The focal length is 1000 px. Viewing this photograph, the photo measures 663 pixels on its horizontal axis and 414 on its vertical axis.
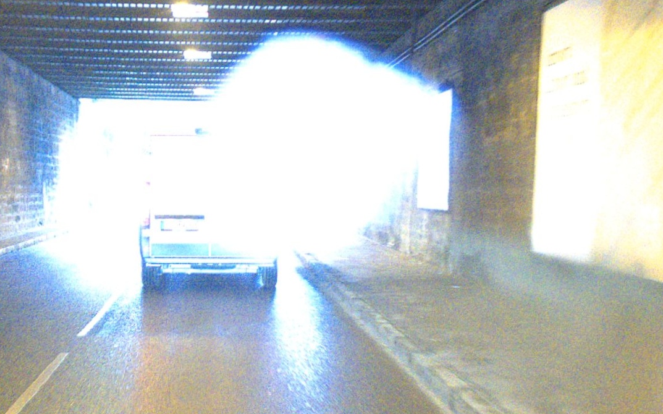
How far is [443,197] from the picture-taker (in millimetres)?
16220

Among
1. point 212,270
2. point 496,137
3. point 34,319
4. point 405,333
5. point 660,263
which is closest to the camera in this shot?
point 660,263

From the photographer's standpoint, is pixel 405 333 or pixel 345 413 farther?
pixel 405 333

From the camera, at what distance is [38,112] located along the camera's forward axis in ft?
88.6

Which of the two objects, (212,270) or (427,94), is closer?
(212,270)

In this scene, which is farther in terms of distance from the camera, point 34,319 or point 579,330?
point 34,319

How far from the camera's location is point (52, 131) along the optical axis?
29.3 m

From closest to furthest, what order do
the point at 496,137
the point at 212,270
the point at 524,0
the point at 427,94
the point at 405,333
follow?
the point at 405,333 < the point at 524,0 < the point at 496,137 < the point at 212,270 < the point at 427,94

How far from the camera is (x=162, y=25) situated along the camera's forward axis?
20562 millimetres

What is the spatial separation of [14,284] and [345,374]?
7943 millimetres

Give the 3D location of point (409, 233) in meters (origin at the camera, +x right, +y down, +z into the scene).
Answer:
(1.48, 0.49, 19.30)

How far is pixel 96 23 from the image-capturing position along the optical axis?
2039 cm

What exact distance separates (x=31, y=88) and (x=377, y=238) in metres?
10.3

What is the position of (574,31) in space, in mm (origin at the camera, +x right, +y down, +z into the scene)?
(2478, -1720, 10429)

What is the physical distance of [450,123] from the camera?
15636mm

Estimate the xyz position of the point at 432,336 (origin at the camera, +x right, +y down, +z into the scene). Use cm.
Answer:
(90, 110, 906)

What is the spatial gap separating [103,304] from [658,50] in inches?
272

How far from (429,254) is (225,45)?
29.1 feet

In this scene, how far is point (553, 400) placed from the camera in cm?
644

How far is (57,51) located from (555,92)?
55.1 ft

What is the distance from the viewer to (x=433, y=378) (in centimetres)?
787

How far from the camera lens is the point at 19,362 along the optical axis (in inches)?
327

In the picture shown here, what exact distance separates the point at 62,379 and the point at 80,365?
2.25ft
